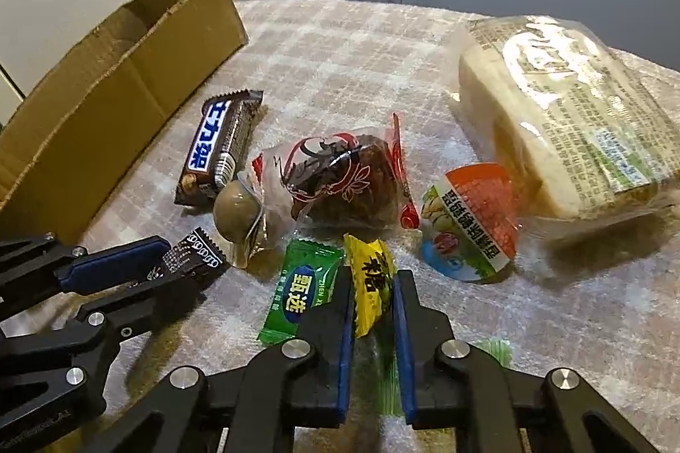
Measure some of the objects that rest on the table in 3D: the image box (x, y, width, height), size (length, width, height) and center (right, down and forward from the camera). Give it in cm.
red clear snack package: [252, 113, 167, 133]; [6.6, 6.5, 3.3]; [-0.6, -2.5, 14.9] cm
brown packaged egg: [213, 177, 50, 91]; [2.6, 2.1, 2.6]; [-4.1, 0.2, 14.8] cm

